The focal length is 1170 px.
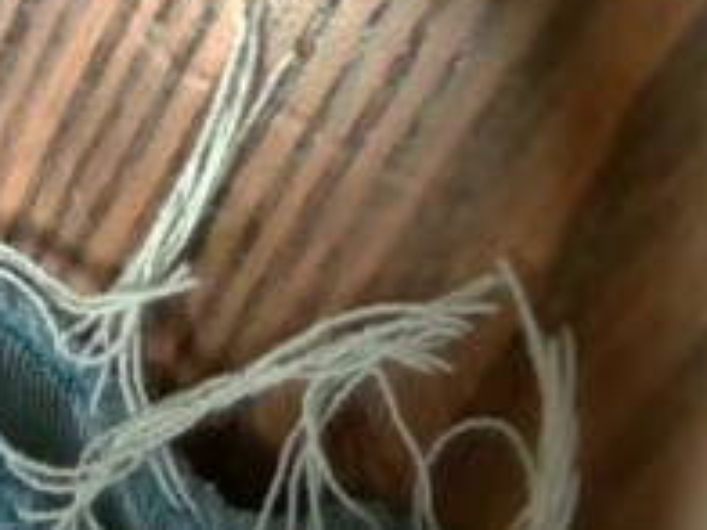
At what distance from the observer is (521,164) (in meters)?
0.07

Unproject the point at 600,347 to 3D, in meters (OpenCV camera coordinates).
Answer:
(0.016, 0.006, 0.079)

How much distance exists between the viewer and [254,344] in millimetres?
83

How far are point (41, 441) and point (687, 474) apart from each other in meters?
0.05

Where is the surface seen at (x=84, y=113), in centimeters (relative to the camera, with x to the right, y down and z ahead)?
(-1.8, -1.0, 7.9)

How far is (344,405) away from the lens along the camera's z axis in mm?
83

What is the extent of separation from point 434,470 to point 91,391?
26mm

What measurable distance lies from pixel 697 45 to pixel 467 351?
0.97 inches

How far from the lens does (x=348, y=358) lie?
0.08 metres

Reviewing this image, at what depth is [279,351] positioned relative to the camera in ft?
0.27

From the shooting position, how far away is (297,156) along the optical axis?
7.8 cm

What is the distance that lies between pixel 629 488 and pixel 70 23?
50 mm

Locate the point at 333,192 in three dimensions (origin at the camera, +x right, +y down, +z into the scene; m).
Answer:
(-0.001, -0.005, 0.078)

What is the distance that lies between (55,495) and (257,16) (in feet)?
0.13

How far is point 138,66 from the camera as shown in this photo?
0.254 feet

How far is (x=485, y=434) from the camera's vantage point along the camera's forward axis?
8.2 cm

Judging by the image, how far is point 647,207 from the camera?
0.07 metres
